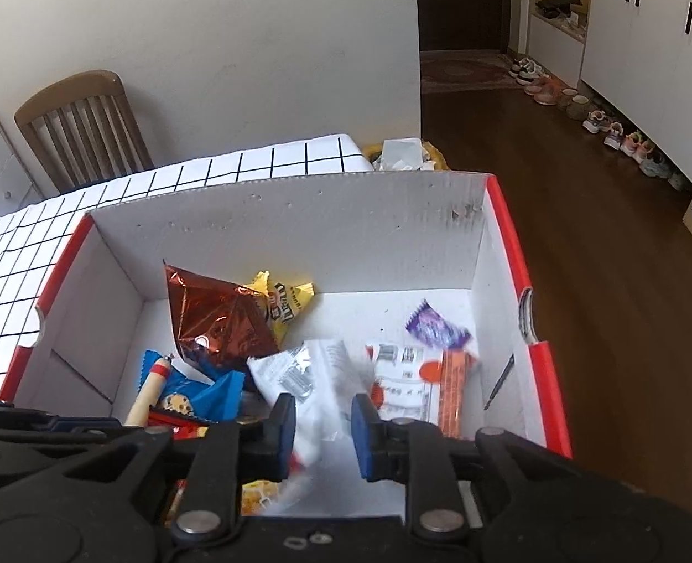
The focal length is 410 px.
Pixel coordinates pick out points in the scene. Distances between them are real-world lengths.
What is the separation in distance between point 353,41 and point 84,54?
744 mm

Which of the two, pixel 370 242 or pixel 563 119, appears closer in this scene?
pixel 370 242

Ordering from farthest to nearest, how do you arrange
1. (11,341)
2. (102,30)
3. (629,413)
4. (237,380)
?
(629,413) > (102,30) > (11,341) > (237,380)

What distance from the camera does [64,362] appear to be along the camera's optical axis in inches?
8.63

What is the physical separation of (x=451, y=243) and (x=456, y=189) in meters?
0.045

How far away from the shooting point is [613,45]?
4.792ft

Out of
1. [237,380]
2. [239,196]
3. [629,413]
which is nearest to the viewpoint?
[237,380]

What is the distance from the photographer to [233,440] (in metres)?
0.084

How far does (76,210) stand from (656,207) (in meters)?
1.993

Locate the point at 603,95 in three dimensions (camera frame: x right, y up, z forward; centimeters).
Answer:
(136.2, 99.4, 169.9)

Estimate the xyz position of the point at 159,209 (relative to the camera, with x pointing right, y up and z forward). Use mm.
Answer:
(-125, 50, 256)

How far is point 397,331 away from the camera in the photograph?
29.2 centimetres

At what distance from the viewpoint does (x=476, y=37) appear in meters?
2.388

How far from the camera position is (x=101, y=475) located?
6.8 centimetres

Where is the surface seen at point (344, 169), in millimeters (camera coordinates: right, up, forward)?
(0, 118, 424)

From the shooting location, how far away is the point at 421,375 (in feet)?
0.788

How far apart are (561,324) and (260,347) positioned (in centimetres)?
113.9

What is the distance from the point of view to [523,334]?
174 mm

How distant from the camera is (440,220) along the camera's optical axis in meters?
0.261

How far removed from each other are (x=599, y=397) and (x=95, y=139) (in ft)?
5.301

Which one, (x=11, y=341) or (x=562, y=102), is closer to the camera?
(x=11, y=341)

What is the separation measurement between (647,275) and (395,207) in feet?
4.664
